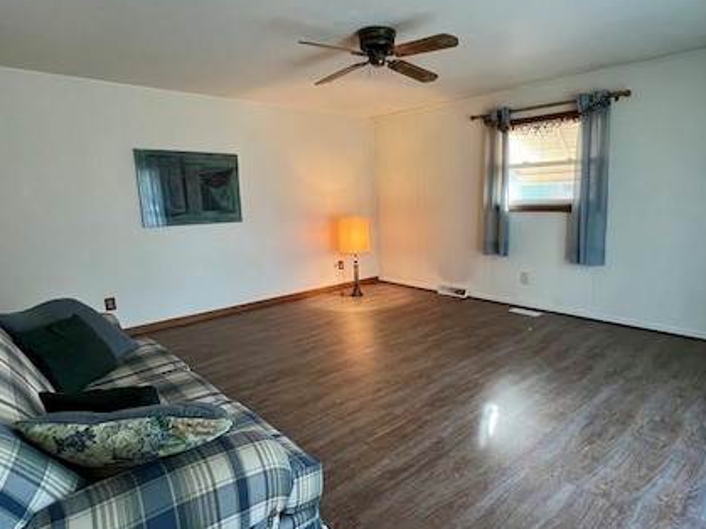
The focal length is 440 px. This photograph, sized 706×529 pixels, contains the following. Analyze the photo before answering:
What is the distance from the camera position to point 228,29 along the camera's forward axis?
9.01ft

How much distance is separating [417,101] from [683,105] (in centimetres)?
251

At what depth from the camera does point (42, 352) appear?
85.7 inches

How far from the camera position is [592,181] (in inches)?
142

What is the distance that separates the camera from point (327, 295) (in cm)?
542

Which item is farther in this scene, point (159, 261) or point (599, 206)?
point (159, 261)

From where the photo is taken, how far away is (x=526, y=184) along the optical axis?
166 inches

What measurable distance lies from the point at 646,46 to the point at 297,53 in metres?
2.47

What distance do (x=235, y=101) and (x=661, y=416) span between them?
4496 millimetres

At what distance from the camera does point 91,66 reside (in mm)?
3566

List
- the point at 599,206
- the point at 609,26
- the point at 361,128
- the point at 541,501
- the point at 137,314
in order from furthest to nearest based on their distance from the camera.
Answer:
1. the point at 361,128
2. the point at 137,314
3. the point at 599,206
4. the point at 609,26
5. the point at 541,501

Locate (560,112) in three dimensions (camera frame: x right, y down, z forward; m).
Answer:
(1.91, -1.39, 3.85)

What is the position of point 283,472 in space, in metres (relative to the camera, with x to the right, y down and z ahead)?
(-0.19, 0.61, 1.29)

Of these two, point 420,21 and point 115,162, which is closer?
point 420,21

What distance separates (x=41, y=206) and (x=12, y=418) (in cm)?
312

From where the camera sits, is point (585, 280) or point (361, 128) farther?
point (361, 128)

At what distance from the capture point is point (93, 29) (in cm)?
280

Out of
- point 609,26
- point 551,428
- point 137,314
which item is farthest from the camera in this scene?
point 137,314

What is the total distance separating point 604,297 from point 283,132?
3727mm

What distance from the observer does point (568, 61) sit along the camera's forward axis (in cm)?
333

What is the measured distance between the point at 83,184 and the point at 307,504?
11.9 ft

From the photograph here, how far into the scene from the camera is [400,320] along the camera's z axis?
4.24 m

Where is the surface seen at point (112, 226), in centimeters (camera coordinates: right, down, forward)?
(-208, -32, 414)
